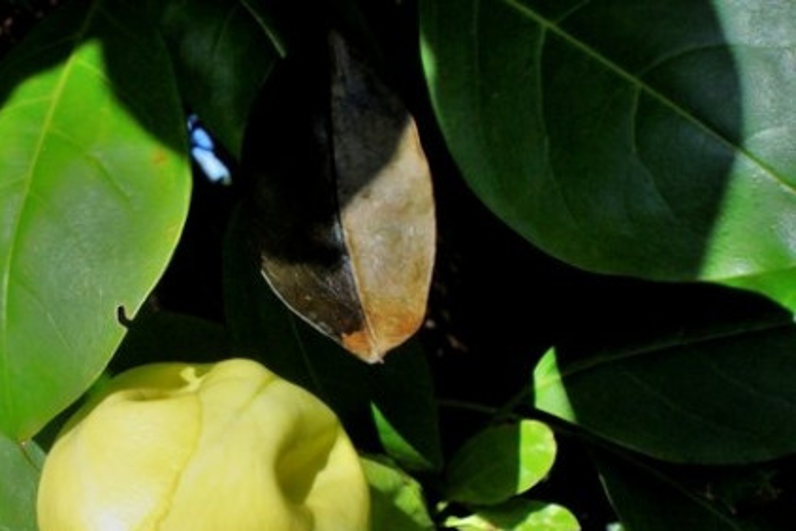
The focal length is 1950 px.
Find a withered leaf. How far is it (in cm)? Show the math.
Position in the image: (341, 202)
Edge pixels: (311, 55), (375, 360)
Apparent size = sqrt((375 - 311)^2 + (360 - 55)^2) = 312 px
Physical size ≈ 6.9 cm
Distance from the camera = focal length * physical size / apparent size = 1950 * 6.9 / 312 = 43.1 cm
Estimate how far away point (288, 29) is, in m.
0.465
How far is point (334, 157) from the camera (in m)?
0.437
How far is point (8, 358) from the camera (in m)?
0.418
